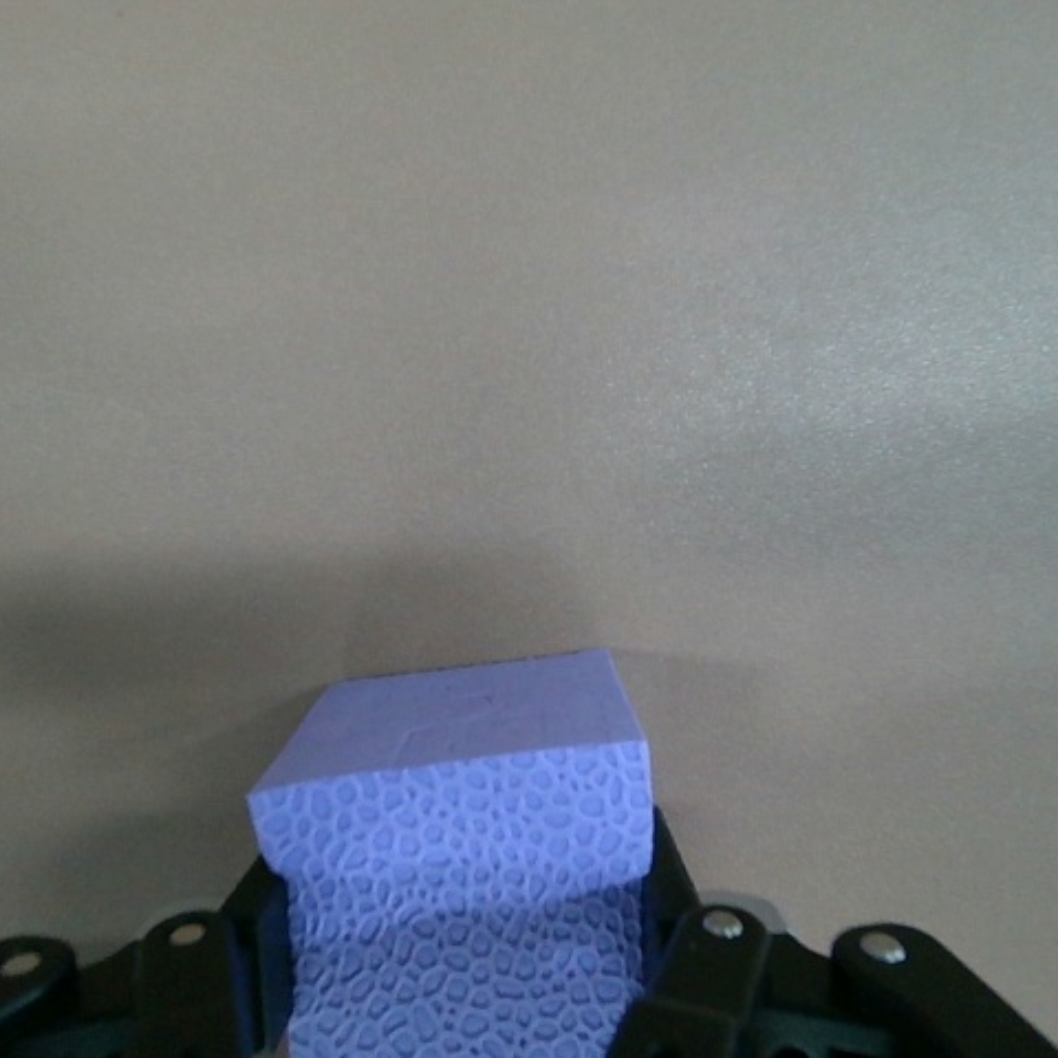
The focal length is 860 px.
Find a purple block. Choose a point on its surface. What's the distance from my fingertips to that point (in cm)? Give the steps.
Where the fingertips would meet: at (475, 843), depth ≈ 16.4 cm
Purple block: at (435, 805), depth ≈ 12.2 cm
Ahead = object depth − fingertip depth = 12.2 − 16.4 = -4.2 cm
Right of the fingertips ≈ -0.3 cm
Down from the fingertips ≈ -2.1 cm
Distance = √(ahead² + right² + down²) = √((-4.2)² + (-0.3)² + (-2.1)²) = 4.7 cm
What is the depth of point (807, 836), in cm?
18.8
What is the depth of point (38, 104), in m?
0.184
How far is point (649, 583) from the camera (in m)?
0.186
